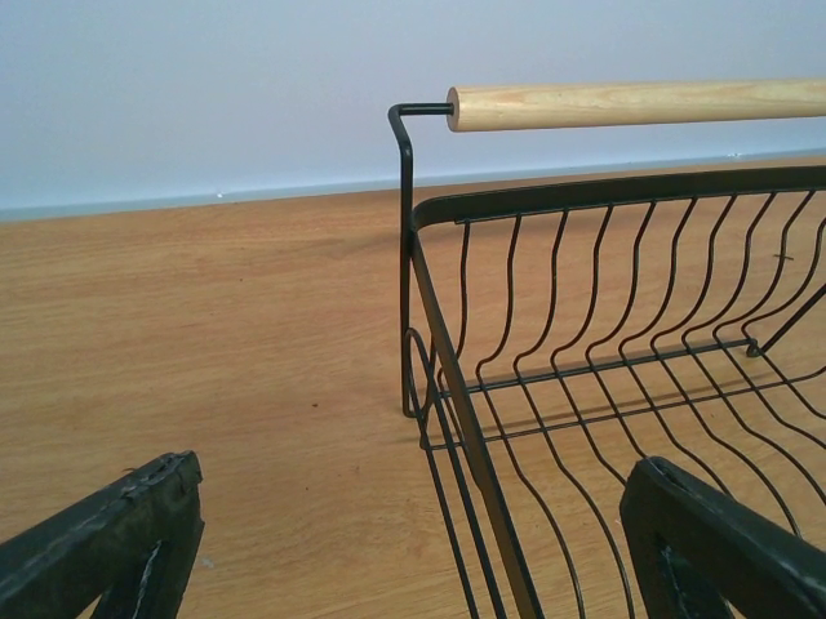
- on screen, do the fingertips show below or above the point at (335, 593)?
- Above.
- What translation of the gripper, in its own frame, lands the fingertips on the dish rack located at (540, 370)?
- Right by 9.0 cm, down by 12.8 cm, forward by 23.7 cm.
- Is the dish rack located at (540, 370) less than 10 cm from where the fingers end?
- No.
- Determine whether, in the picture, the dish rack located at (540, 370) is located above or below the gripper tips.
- Above.
